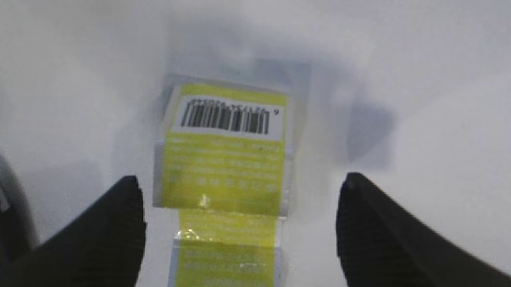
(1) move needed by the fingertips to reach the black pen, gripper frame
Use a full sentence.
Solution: The end effector reaches the black pen with its fingertips after moving 8.1 cm left, 2.5 cm down and 1.5 cm forward.
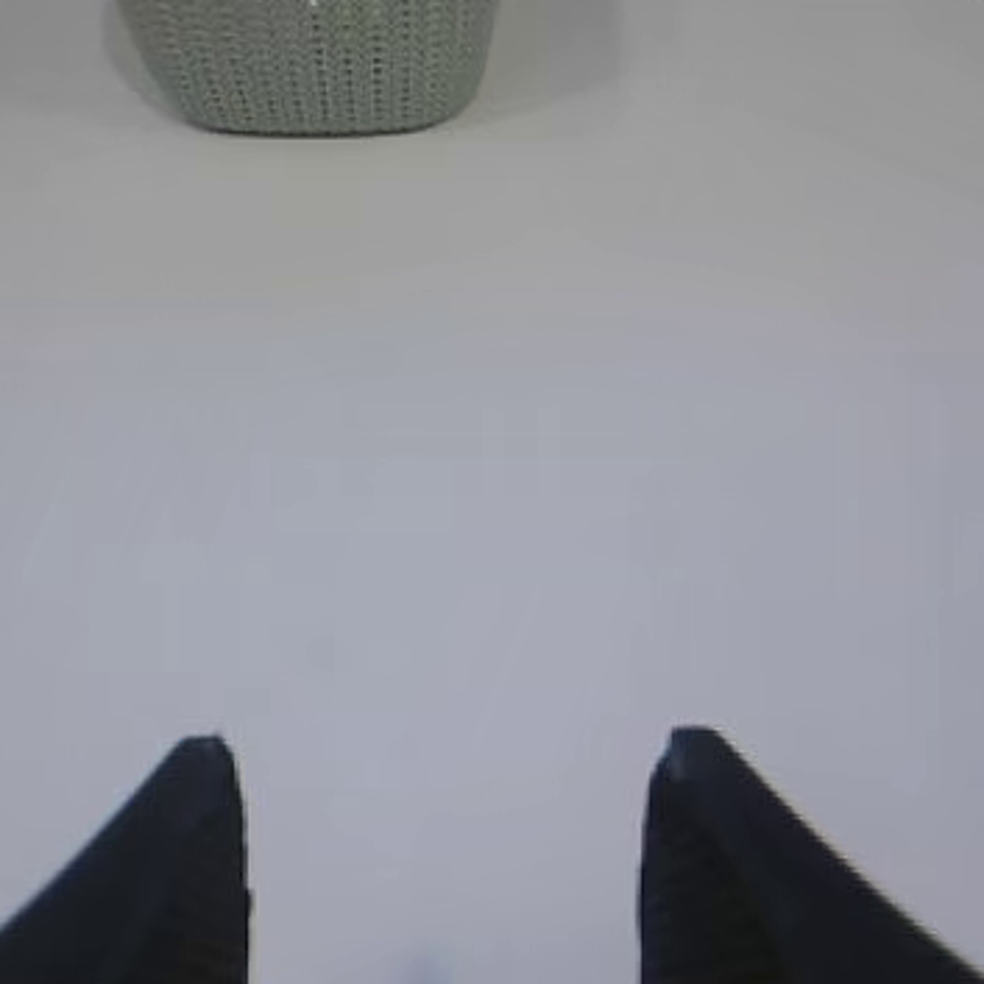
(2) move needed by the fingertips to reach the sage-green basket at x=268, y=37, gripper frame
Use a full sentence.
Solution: The end effector reaches the sage-green basket with its fingertips after moving 5.2 cm left, 1.7 cm up and 41.0 cm forward.
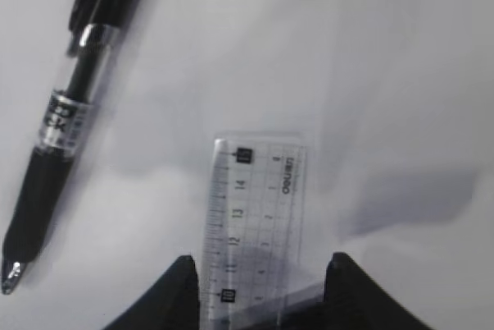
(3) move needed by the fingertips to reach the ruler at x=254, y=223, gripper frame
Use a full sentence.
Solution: The end effector reaches the ruler with its fingertips after moving 0.2 cm left, 0.0 cm up and 2.5 cm forward.
